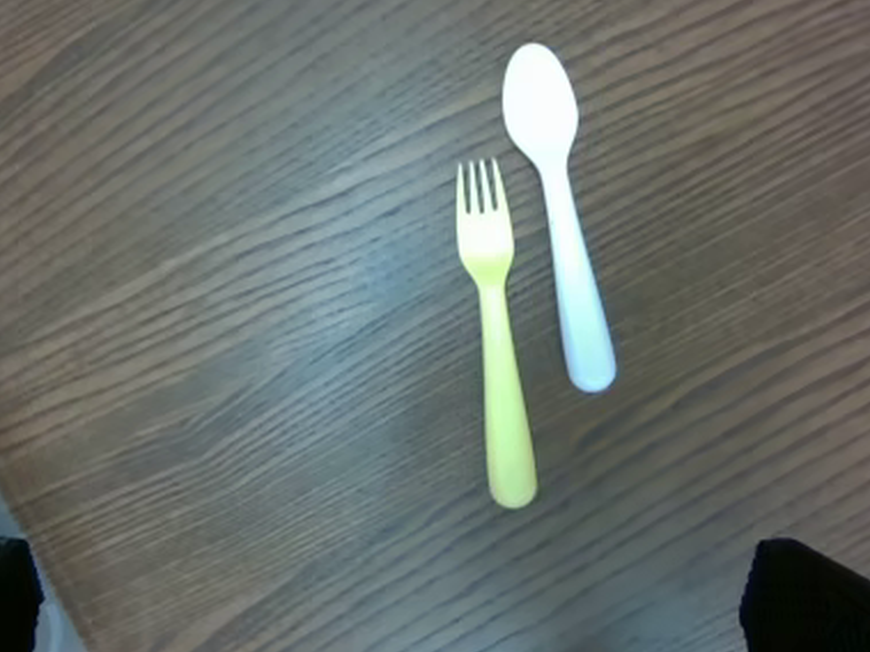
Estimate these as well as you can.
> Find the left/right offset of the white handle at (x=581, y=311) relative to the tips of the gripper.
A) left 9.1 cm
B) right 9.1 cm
B
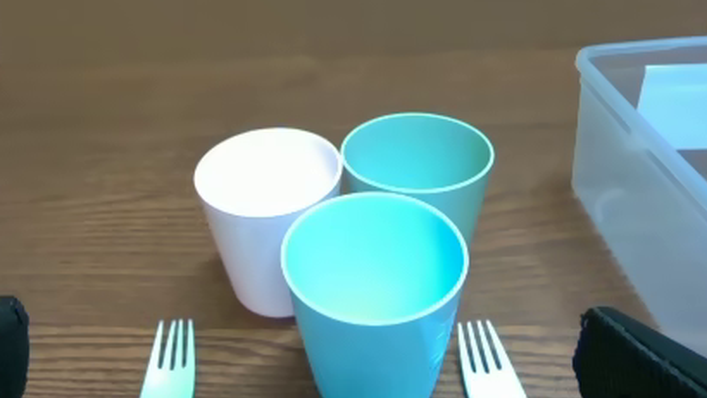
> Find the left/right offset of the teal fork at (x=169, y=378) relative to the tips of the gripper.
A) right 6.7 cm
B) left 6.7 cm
B
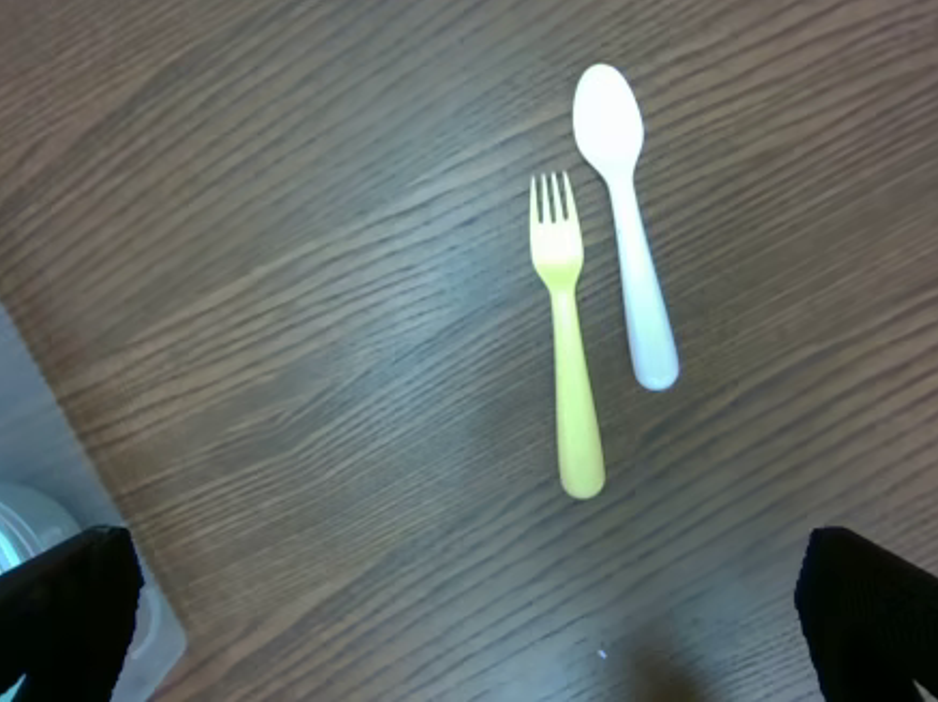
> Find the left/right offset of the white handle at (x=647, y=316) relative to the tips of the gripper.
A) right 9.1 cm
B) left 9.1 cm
A
